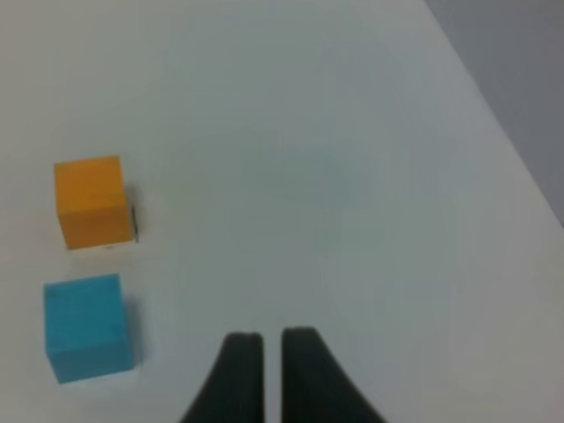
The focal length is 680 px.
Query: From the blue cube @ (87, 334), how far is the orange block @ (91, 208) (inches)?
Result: 3.3 inches
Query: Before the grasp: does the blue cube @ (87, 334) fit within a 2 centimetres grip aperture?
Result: no
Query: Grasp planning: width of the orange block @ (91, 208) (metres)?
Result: 0.041 metres
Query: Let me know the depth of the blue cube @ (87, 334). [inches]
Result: 14.1 inches
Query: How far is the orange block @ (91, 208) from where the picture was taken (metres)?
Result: 0.410 metres
